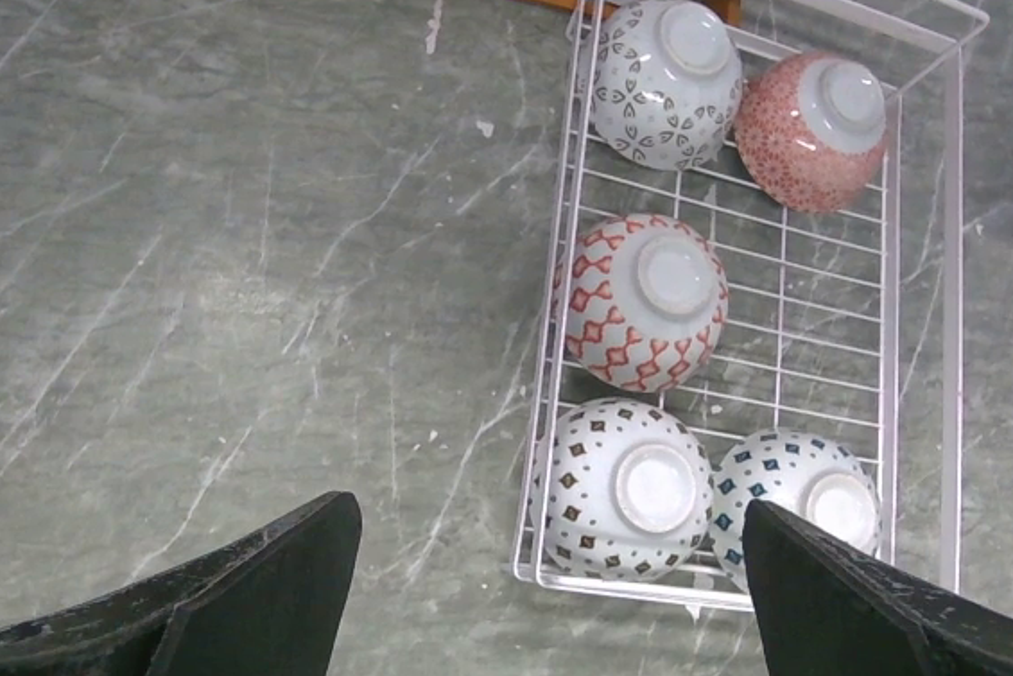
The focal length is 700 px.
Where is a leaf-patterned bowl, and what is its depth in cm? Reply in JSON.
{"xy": [669, 69], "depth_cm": 42.7}
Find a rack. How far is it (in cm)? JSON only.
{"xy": [804, 359], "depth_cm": 53.9}
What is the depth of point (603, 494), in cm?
38.3
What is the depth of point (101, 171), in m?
0.422
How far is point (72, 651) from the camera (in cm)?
6.8
